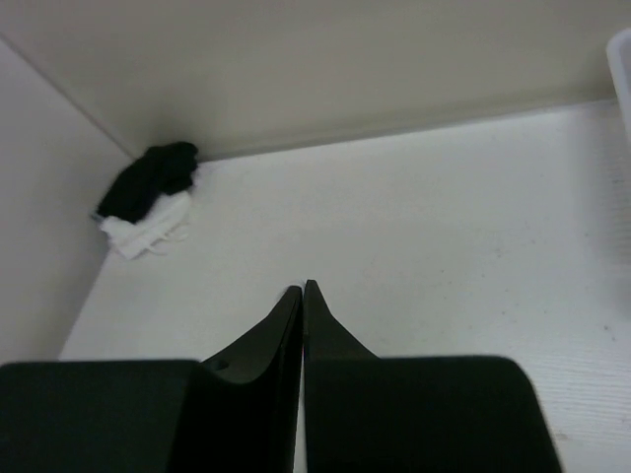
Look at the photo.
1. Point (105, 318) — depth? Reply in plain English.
Point (105, 318) appears at a camera distance of 73.2 cm.
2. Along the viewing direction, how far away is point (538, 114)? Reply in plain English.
Point (538, 114) has a depth from the camera of 60.1 cm.
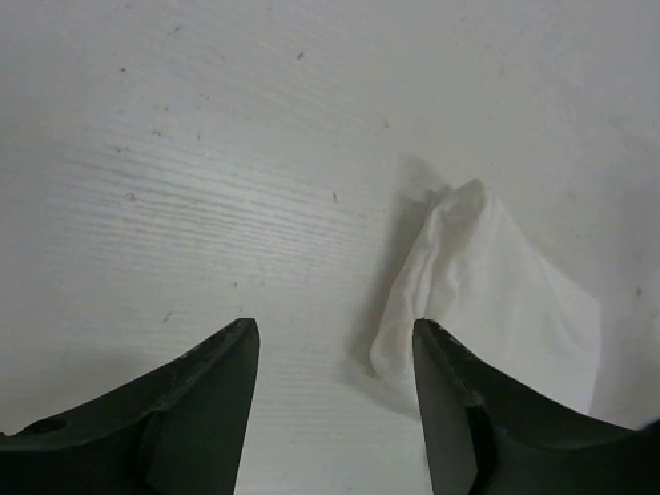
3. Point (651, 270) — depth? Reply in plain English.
Point (651, 270) appears at a camera distance of 42.1 cm.
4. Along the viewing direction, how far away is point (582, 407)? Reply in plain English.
Point (582, 407) has a depth from the camera of 30.6 cm.
